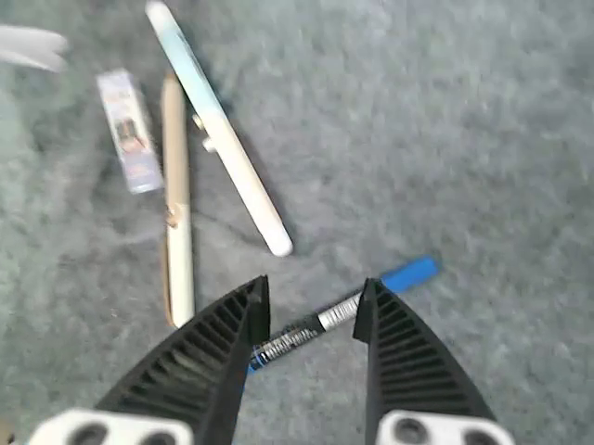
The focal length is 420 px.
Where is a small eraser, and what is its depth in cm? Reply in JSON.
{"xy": [121, 95], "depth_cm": 20.9}
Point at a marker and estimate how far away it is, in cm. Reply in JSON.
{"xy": [293, 336], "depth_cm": 21.2}
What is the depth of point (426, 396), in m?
0.09
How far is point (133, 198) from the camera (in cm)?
22.2
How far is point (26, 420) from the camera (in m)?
0.24
